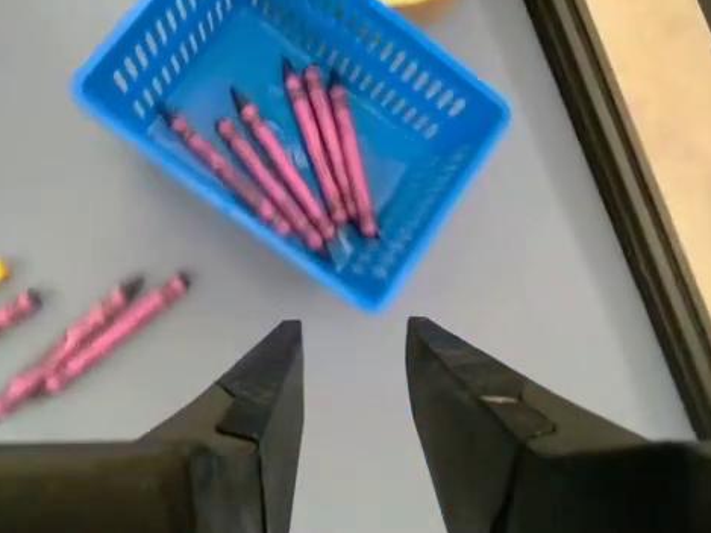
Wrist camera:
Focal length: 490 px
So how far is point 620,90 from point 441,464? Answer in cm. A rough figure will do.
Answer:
27 cm
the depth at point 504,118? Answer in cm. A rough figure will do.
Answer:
22 cm
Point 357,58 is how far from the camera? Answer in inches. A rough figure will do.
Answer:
10 in
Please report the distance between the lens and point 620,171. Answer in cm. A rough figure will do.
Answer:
29 cm
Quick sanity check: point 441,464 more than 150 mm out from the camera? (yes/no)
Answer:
no
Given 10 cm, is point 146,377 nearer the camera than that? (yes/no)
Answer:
no
